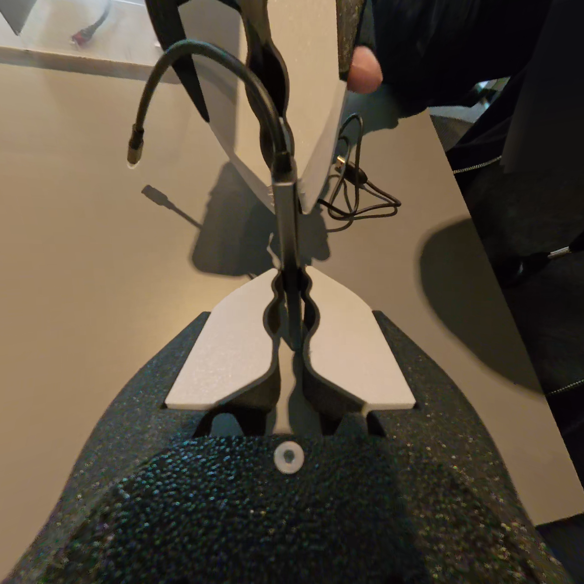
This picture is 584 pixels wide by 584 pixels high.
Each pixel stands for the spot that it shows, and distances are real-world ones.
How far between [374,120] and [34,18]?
344 mm

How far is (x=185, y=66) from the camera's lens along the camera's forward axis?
4.26 inches

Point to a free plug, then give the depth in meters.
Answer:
(135, 148), 0.175 meters

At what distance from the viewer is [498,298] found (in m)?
0.235

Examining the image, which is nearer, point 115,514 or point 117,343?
point 115,514

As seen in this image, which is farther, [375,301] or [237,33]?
[375,301]

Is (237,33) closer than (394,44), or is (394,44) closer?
(237,33)

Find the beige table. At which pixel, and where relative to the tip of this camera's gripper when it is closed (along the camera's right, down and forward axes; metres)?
(79, 284), offset (-0.153, 0.006, 0.034)

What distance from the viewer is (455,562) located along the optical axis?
0.122 feet

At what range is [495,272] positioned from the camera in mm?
256

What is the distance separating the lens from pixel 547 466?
7.40 inches

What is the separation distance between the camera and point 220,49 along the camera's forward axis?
0.288ft

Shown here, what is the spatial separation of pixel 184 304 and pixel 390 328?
0.498ft

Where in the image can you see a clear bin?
[63, 38]

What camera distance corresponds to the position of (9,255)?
0.175 metres

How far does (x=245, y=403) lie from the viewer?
0.067 meters

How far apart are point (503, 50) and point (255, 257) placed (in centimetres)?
34.1

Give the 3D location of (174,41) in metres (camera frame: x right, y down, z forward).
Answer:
(-0.051, -0.108, 0.106)

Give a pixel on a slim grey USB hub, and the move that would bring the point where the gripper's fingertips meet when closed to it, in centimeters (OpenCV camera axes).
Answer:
(286, 221), offset (-0.2, -1.7, -4.4)

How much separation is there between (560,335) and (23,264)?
0.424 metres

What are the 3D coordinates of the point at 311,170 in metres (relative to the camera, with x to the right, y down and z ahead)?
(0.009, -0.057, 0.115)
